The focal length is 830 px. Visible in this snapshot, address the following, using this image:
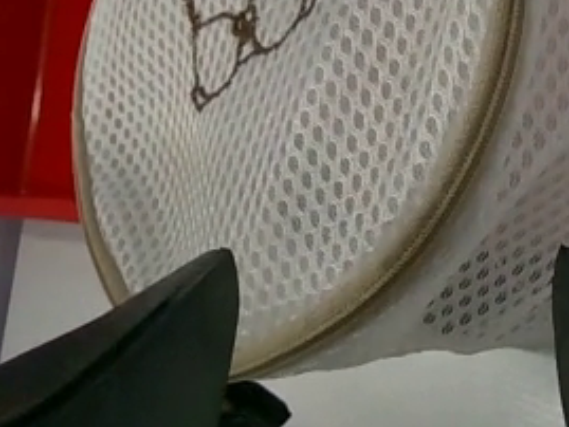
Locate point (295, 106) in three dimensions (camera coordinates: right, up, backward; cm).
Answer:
(0.3, 2.4, -18.5)

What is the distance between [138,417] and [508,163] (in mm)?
87

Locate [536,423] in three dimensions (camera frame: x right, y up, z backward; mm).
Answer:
(95, -80, -307)

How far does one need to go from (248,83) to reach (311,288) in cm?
5.4

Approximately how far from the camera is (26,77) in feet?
2.592

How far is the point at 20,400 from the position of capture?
87 mm

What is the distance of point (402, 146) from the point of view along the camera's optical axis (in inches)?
6.44

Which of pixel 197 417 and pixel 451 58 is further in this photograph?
pixel 451 58

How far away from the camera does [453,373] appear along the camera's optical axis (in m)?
0.344

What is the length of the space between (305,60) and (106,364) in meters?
0.104

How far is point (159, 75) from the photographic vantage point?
0.234 metres

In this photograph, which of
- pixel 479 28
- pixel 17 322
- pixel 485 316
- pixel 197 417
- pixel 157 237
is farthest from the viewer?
pixel 17 322

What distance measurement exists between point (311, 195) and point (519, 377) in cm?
17.3

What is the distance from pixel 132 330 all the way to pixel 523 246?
101 millimetres

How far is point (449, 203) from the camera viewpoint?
156mm

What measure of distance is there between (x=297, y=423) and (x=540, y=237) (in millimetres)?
270

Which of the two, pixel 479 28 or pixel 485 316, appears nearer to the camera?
pixel 479 28

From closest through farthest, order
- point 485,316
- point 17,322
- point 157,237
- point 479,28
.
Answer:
point 479,28 → point 485,316 → point 157,237 → point 17,322

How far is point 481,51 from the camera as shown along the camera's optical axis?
0.150 m

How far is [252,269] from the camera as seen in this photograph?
0.191 m

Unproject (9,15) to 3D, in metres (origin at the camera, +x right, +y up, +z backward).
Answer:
(-0.242, 0.178, -0.780)

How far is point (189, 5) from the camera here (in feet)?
0.740
